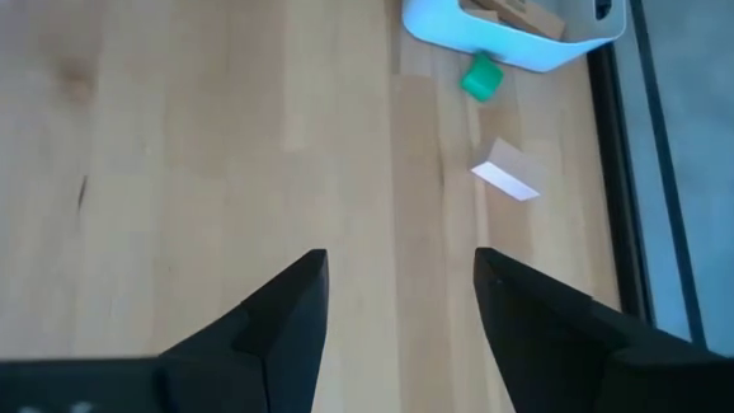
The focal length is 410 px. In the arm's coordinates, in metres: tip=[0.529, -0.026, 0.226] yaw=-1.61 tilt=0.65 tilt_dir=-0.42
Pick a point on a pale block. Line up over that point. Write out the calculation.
Pale block: pixel (506, 179)
Going straight down, the gripper lands at: (296, 287)
Offset right in the image ≈ 0.185 m
Offset up in the image ≈ 0.099 m
Image right, in the arm's axes = (cos(yaw), sin(yaw)) = (cos(-1.61), sin(-1.61)) = (-0.039, -0.999)
Image up, in the arm's axes = (-sin(yaw), cos(yaw)) = (0.999, -0.039)
Move = offset right · image right + offset up · image up = 0.185 · (-0.039, -0.999) + 0.099 · (0.999, -0.039) = (0.092, -0.189) m
Goal = tip + move = (0.529, -0.026) + (0.092, -0.189) = (0.621, -0.215) m
Length of the move = √(0.092² + (-0.189)²) = 0.210 m
Lined up before the move (within 0.02 m)? 0.210 ≥ 0.02, so no
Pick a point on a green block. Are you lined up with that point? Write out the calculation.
Green block: pixel (481, 79)
Going straight down, the gripper lands at: (296, 287)
Offset right in the image ≈ 0.165 m
Offset up in the image ≈ 0.198 m
Image right, in the arm's axes = (cos(yaw), sin(yaw)) = (cos(-1.61), sin(-1.61)) = (-0.039, -0.999)
Image up, in the arm's axes = (-sin(yaw), cos(yaw)) = (0.999, -0.039)
Move = offset right · image right + offset up · image up = 0.165 · (-0.039, -0.999) + 0.198 · (0.999, -0.039) = (0.191, -0.173) m
Goal = tip + move = (0.529, -0.026) + (0.191, -0.173) = (0.720, -0.199) m
Length of the move = √(0.191² + (-0.173)²) = 0.258 m
Lined up (within 0.02 m)? 0.258 ≥ 0.02, so no
